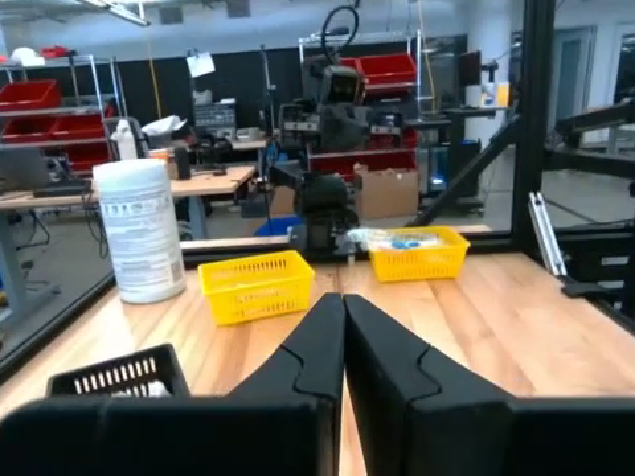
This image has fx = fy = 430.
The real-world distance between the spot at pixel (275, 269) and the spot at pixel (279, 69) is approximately 4.020 metres.
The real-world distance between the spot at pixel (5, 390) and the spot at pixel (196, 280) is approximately 0.323 metres.
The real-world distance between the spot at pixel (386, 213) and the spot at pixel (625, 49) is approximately 2.977 metres.
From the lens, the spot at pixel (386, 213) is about 3.997 metres away.
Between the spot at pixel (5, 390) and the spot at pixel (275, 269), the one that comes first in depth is the spot at pixel (5, 390).
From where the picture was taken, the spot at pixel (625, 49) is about 4.362 metres away.
